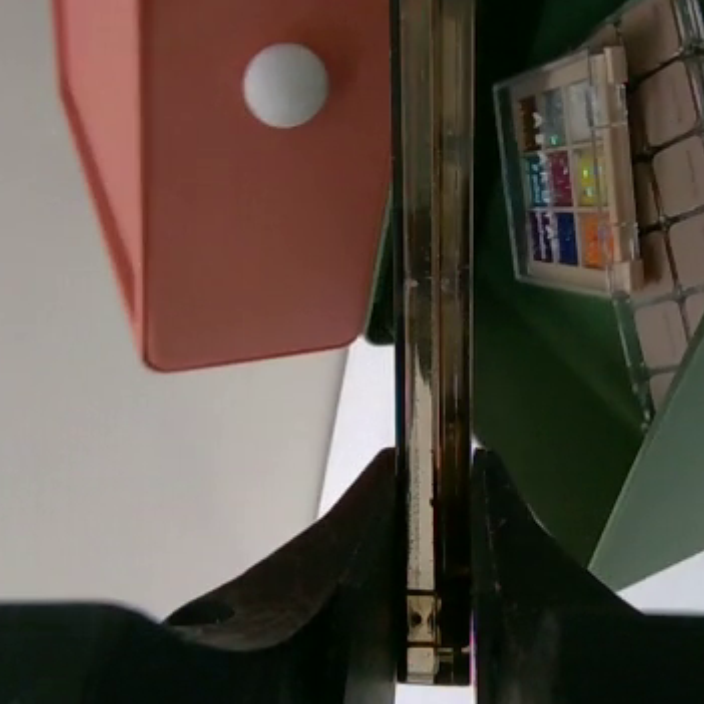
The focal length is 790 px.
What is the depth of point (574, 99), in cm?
23.7
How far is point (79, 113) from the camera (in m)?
0.339
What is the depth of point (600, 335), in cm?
27.9
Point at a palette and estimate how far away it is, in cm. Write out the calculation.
Position in the image: (562, 113)
Edge pixels: (559, 61), (576, 289)
Apparent size = √((576 − 559)² + (289 − 61)²) = 229 px
Real size ≈ 7.1 cm
Depth = focal length × real size ÷ apparent size = 790 × 7.1 ÷ 229 = 24.5 cm
